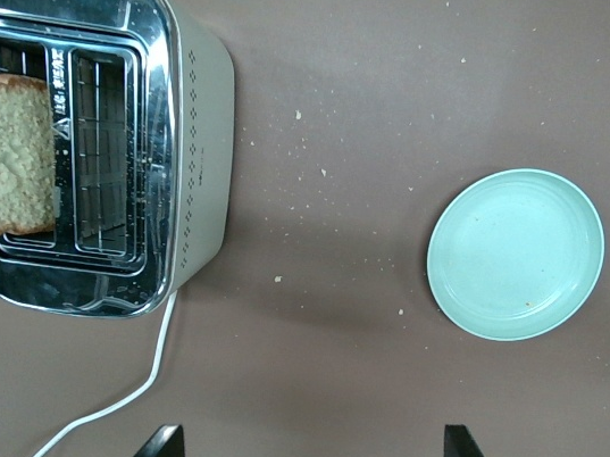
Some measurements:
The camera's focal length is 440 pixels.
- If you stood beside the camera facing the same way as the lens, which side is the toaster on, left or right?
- Left.
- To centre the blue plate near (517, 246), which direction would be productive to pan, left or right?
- Right.
